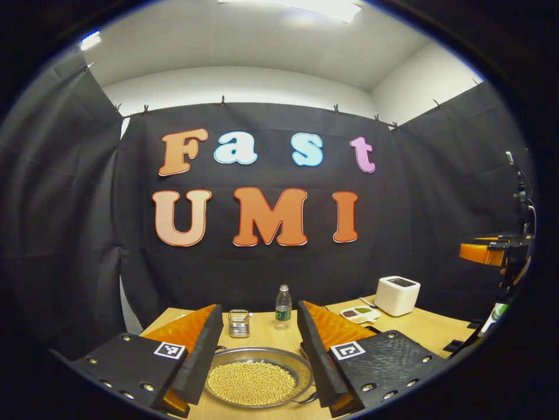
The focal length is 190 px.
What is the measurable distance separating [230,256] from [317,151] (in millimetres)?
786

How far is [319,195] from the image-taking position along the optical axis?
0.963m

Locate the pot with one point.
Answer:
(251,381)

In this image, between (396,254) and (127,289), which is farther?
(396,254)

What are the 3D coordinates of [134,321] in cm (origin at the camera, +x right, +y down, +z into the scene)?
(-78.8, 72.8, 62.3)

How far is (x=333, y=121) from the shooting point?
1024 millimetres

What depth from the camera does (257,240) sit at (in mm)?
899

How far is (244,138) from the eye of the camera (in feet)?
3.043

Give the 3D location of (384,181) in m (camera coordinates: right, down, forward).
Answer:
(0.681, -0.208, 1.051)

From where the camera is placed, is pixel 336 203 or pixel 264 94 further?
pixel 264 94

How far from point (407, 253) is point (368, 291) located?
39.7 cm

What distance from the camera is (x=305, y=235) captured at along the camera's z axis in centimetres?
93.7

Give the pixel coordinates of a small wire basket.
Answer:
(237, 323)

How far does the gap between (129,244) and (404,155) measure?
5.838 feet

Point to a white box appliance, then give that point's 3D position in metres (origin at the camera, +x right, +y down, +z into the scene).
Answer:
[396,294], at (0.485, 0.373, 0.564)

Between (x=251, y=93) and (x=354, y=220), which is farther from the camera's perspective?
(x=251, y=93)

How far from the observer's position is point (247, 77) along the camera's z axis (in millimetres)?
1237

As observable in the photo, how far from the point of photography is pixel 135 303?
664mm

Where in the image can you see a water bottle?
(282, 305)

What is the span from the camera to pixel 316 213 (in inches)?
37.59

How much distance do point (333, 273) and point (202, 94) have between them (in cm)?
171.0
